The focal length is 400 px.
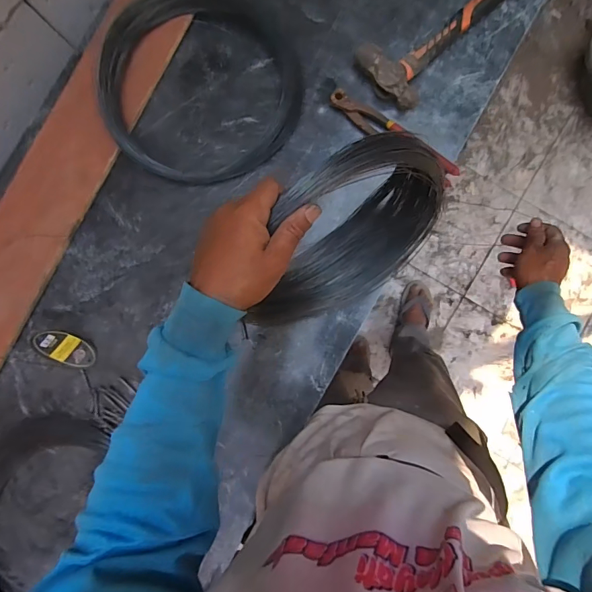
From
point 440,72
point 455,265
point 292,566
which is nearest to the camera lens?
point 292,566

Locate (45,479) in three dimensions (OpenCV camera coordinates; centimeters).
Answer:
(-37.5, 27.5, 65.3)

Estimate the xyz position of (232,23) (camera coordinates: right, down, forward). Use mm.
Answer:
(-98, -432, 619)

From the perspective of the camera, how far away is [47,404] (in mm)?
643

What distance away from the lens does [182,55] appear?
62.5 cm

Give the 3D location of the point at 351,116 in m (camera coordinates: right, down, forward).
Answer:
(0.085, -0.274, 0.590)

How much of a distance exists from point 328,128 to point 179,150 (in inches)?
9.22

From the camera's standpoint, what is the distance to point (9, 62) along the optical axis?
0.681 m

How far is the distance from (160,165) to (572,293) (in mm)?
1311

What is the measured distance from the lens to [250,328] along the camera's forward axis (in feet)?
2.001

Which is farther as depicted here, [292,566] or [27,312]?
[27,312]

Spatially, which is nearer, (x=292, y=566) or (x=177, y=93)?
(x=292, y=566)

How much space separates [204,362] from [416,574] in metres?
0.210

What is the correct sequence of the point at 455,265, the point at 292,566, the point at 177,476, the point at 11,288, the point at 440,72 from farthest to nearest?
the point at 455,265
the point at 11,288
the point at 440,72
the point at 177,476
the point at 292,566

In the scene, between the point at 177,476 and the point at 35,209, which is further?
the point at 35,209

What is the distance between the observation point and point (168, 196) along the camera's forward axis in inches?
24.62

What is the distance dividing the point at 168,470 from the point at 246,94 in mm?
539

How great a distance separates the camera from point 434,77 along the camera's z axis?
0.579 m

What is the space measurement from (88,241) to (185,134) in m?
0.223

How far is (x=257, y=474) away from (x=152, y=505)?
0.963ft

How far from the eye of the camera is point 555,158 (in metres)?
1.269

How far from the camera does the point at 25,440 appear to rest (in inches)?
25.32

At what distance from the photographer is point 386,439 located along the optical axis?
0.483 metres
